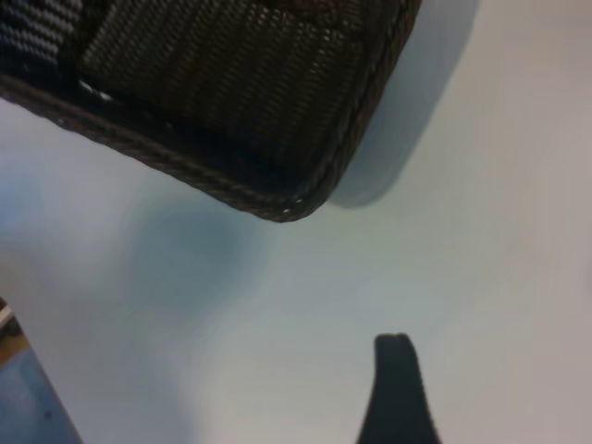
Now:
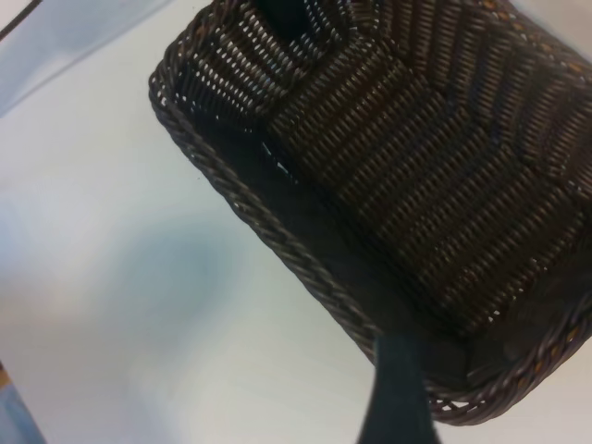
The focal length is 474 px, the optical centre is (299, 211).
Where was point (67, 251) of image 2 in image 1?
[88, 231]
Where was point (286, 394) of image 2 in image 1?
[301, 377]
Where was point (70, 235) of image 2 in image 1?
[91, 215]
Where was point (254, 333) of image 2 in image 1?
[271, 317]
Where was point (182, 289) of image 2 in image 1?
[200, 272]
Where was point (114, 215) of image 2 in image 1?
[134, 197]
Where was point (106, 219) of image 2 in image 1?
[127, 201]
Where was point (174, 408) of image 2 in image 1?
[191, 387]
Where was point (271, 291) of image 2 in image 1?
[288, 276]
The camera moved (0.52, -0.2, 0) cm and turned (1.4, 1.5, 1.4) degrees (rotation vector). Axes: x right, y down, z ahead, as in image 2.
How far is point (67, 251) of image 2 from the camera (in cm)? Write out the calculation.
In image 1: (88, 231)
Lens distortion: small
Without the rotation = (88, 231) rotated by (-1.4, -1.5, -1.4) degrees = (73, 248)
Parallax in x = 73 − 67 = 6 px, too small to triangulate
Depth ≈ 40.3 cm
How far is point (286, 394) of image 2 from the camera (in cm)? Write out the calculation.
In image 1: (301, 377)
Lens distortion: small
Without the rotation = (301, 377) rotated by (-1.4, -1.5, -1.4) degrees = (293, 390)
Parallax in x = 293 − 286 = 7 px, too small to triangulate
Depth ≈ 32.5 cm
